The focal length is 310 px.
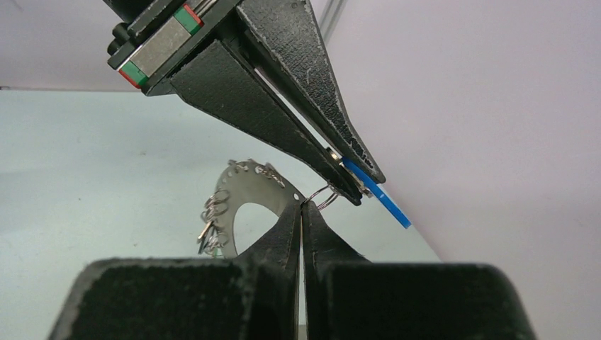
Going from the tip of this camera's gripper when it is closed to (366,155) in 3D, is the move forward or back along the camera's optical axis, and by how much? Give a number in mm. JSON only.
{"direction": "back", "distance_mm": 32}

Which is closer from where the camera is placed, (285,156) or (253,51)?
(253,51)

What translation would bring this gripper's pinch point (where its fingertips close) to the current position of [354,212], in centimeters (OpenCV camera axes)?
(10.2, 6.6, 46.0)

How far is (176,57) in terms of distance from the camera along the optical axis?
0.098m

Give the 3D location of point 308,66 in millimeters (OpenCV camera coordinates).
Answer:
(2, -36, 104)

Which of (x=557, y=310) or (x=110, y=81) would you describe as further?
(x=110, y=81)

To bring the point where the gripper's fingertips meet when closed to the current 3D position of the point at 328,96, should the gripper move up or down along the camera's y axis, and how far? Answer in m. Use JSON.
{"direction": "up", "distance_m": 0.043}

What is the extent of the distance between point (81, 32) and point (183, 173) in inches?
13.03

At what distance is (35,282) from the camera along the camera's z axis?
0.340 m

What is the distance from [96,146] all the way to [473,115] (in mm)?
645

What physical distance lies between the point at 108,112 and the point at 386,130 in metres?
0.562

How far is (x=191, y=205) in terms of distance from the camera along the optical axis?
1.580 feet

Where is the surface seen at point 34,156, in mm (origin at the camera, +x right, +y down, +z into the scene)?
(-392, -22, 440)

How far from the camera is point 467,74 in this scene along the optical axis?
541mm

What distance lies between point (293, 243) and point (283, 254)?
10mm

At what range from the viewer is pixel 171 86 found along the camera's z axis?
10.3 centimetres

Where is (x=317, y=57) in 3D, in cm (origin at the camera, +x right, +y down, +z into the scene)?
(0.5, -3.9, 10.3)

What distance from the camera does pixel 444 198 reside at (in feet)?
1.979

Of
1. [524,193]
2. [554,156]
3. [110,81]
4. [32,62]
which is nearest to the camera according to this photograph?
[554,156]

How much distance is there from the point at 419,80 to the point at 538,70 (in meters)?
0.201

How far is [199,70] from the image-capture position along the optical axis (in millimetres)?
99

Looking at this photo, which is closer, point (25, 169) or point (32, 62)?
point (25, 169)

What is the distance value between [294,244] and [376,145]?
659 mm

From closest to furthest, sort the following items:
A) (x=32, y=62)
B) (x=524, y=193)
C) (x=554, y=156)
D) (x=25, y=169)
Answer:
(x=25, y=169) < (x=554, y=156) < (x=524, y=193) < (x=32, y=62)

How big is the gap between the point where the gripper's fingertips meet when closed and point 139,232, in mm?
360

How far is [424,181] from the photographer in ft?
2.077

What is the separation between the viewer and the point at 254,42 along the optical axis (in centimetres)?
10.2
